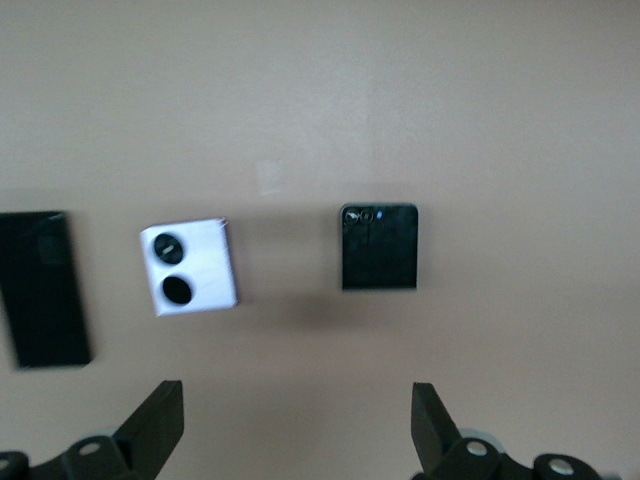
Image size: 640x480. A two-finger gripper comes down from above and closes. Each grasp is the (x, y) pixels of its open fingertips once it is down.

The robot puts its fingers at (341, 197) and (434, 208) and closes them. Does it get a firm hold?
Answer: No

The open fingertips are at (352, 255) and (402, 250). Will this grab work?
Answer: No

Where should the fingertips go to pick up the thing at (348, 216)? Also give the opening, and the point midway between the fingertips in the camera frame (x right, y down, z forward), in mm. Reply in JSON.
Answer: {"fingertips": [[331, 249], [424, 247]], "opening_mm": 90, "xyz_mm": [53, 4, 374]}

